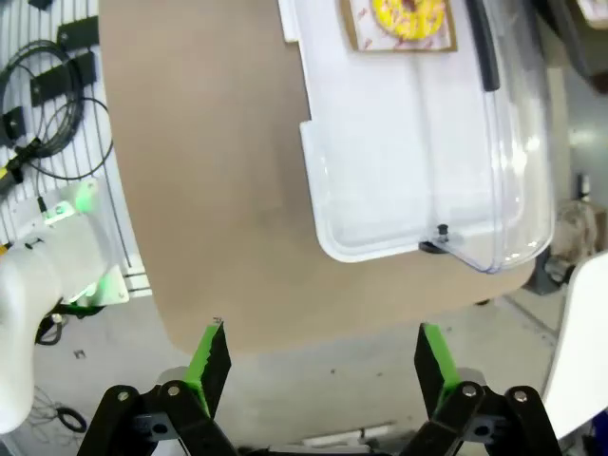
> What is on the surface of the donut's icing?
The icing is dotted with small sprinkles.
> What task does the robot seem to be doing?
Possibly handling a donut in a display case
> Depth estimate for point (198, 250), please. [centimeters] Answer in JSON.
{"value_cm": 43.7}
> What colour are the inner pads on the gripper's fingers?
Bright green
